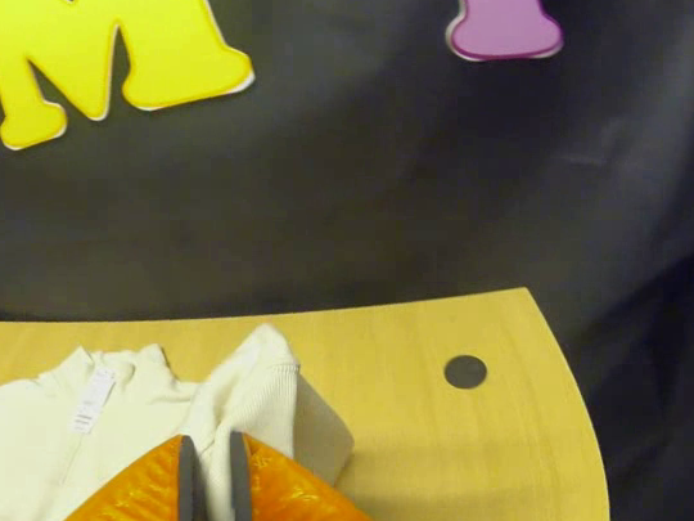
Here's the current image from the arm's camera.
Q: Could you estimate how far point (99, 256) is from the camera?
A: That's 52.7 cm.
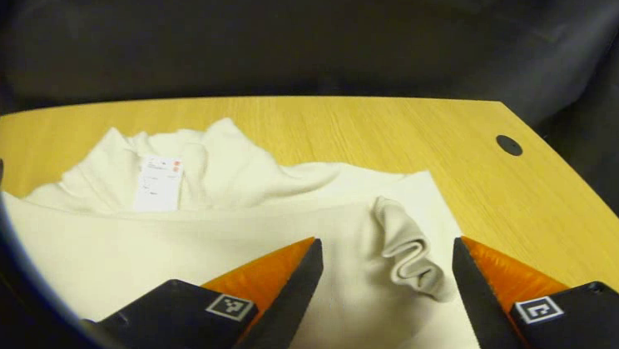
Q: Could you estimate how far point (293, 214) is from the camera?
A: That's 22.5 cm.
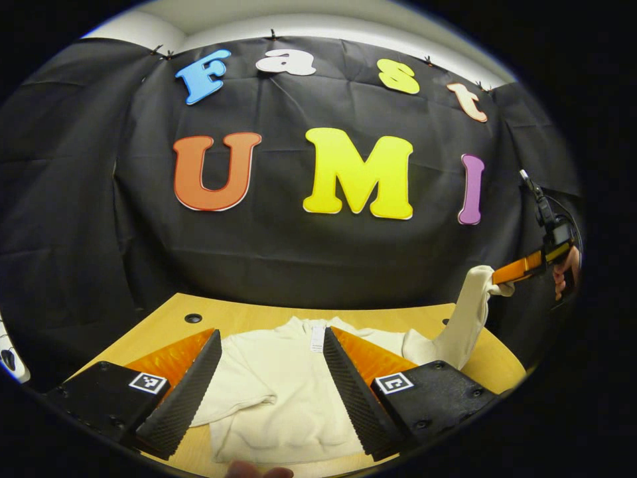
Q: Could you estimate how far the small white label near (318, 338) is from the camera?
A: That's 47.3 cm.
